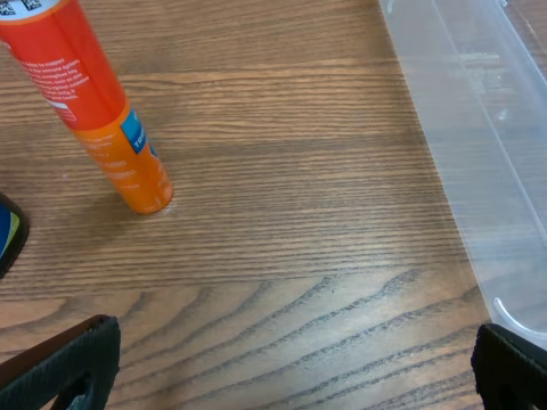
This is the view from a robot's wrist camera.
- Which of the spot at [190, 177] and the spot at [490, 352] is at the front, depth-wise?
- The spot at [490, 352]
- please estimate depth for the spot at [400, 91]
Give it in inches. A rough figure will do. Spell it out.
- Ten inches
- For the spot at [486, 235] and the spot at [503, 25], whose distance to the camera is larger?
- The spot at [503, 25]
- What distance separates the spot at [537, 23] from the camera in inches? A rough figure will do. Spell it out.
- Eleven inches
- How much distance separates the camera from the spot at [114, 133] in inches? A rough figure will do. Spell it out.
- Six inches
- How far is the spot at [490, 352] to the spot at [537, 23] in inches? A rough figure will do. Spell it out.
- Thirteen inches
